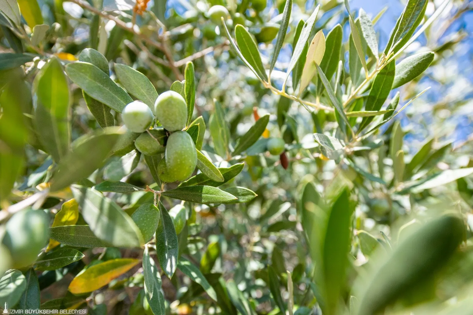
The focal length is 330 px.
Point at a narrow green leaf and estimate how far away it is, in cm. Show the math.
Pixel: (337, 249)
Opposite edges: (330, 313), (345, 188)
Size in pixels = sqrt((345 - 330)^2 + (313 - 188)^2) = 126 px
Real size: about 3.9 cm
Distance from the camera = focal length * real size / size in pixels = 330 * 3.9 / 126 = 10.2 cm
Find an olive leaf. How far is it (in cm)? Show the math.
Pixel: (166, 242)
Opposite edges: (160, 202), (170, 277)
Size in pixels = sqrt((170 - 160)^2 + (277 - 202)^2) = 76 px
Real size: about 4.0 cm
Distance from the camera = focal length * real size / size in pixels = 330 * 4.0 / 76 = 17.4 cm
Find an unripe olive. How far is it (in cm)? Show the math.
Pixel: (181, 155)
Opposite edges: (179, 131), (182, 180)
Size in pixels = sqrt((182 - 179)^2 + (180 - 131)^2) = 49 px
Real size: about 2.1 cm
Distance from the camera = focal length * real size / size in pixels = 330 * 2.1 / 49 = 14.1 cm
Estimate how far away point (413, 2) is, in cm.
17.4
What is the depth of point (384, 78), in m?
0.200
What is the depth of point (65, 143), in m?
0.128
